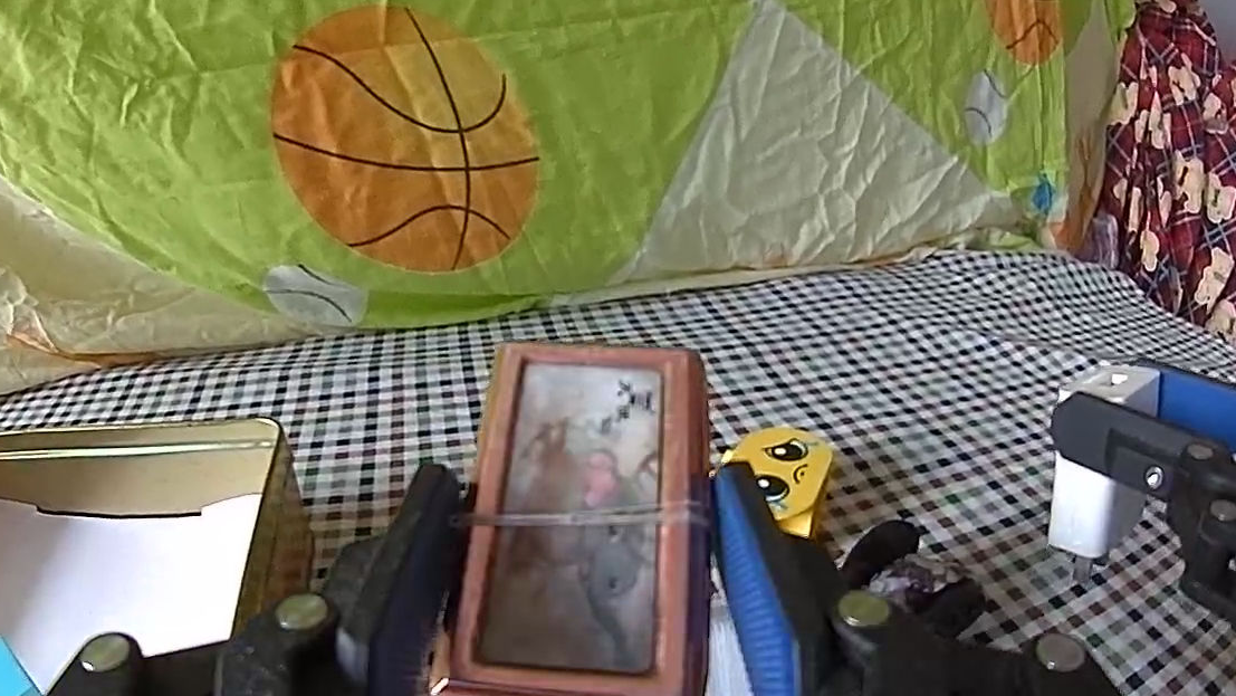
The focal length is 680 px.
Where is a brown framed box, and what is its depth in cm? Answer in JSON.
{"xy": [580, 619], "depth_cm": 9.7}
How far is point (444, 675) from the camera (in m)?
0.091
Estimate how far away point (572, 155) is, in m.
0.408
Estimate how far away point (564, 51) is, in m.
0.384
